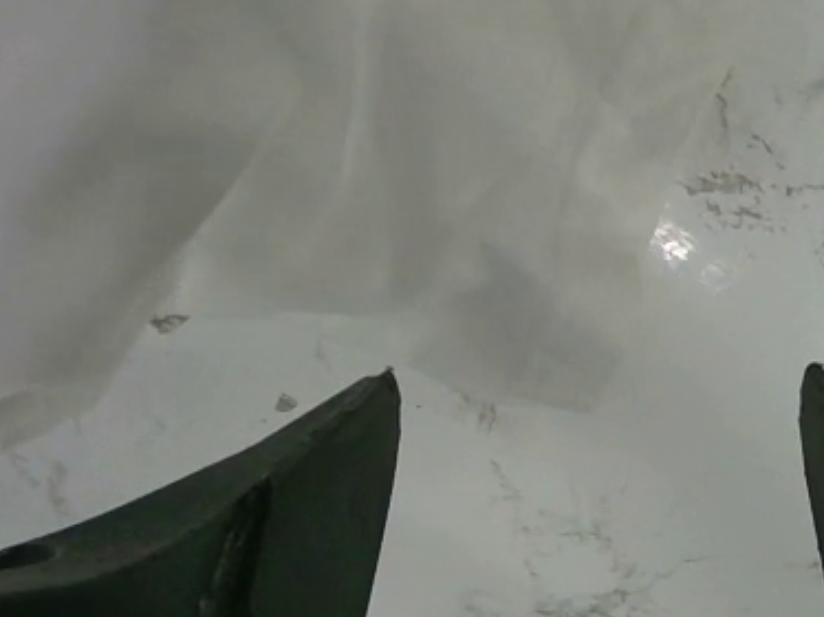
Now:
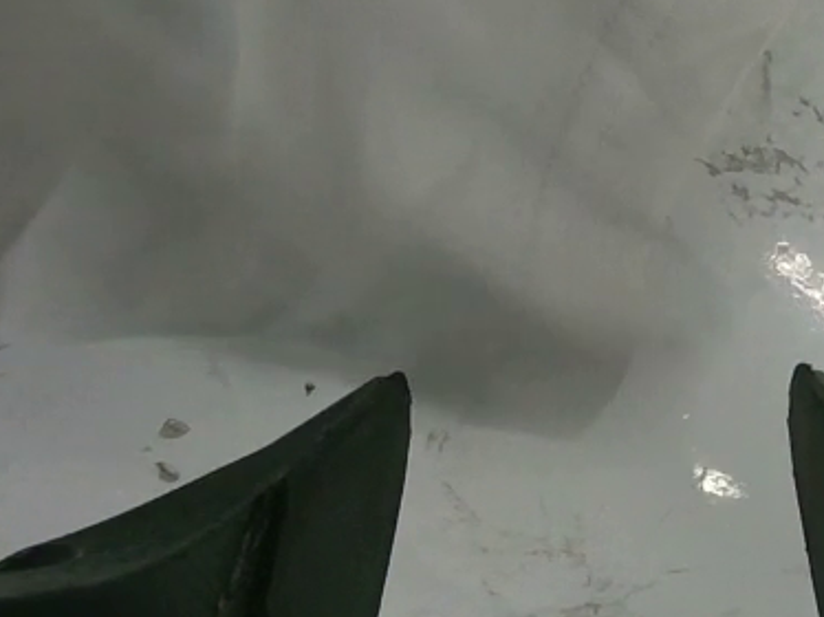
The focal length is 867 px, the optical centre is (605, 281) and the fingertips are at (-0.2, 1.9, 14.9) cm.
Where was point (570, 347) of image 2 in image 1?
[584, 335]
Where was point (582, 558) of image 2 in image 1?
[609, 542]
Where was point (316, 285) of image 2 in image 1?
[399, 277]
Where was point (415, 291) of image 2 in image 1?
[468, 284]
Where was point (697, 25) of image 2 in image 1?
[665, 78]
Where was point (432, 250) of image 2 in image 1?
[481, 249]
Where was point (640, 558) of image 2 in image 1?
[659, 545]
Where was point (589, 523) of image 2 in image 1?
[613, 506]
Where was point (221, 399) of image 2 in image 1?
[323, 378]
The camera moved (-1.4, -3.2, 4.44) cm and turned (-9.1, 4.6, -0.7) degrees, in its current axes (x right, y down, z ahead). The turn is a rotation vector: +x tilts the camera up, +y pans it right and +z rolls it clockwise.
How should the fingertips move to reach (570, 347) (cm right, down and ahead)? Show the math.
Match in image 1: (584, 335)
Lens distortion: small
With the camera's turn undone = (584, 335) rotated by (9.1, -4.6, 0.7) degrees = (514, 196)
Parallax in y = 196 - 347 = -151 px
Pixels from centre = 196 - 281 = -85 px
Depth = (focal length * move down - pixels from centre * move ahead) / parallax = (867 * (-3.2) - (-85) * 4.44) / (-151) = (-2774.4 - (-377.4)) / (-151) = -2397 / (-151) = 15.9 cm
Right of the camera = (x - centre x) * depth / focal length = (570 - 605) * 15.9 / 867 = -0.6 cm
Down from the camera = (y - centre y) * depth / focal length = (347 - 281) * 15.9 / 867 = 1.2 cm
Offset = (right, down, depth) - fingertips = (-0.6, 1.2, 15.9) - (-0.2, 1.9, 14.9) = (-0.4, -0.7, 1.0) cm
Between the fingers? maybe
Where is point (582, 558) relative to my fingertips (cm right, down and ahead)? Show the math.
Match in image 1: (609, 542)
Lens distortion: small
With the camera's turn undone = (609, 542) rotated by (9.1, -4.6, 0.7) degrees = (538, 398)
Parallax in y = 398 - 558 = -160 px
Pixels from centre = 398 - 281 = 117 px
Depth = (focal length * move down - pixels from centre * move ahead) / parallax = (867 * (-3.2) - 117 * 4.44) / (-160) = (-2774.4 - 519.48) / (-160) = -3293.88 / (-160) = 20.6 cm
Right of the camera = (x - centre x) * depth / focal length = (582 - 605) * 20.6 / 867 = -0.5 cm
Down from the camera = (y - centre y) * depth / focal length = (558 - 281) * 20.6 / 867 = 6.6 cm
Offset = (right, down, depth) - fingertips = (-0.5, 6.6, 20.6) - (-0.2, 1.9, 14.9) = (-0.3, 4.7, 5.7) cm
Between the fingers? no
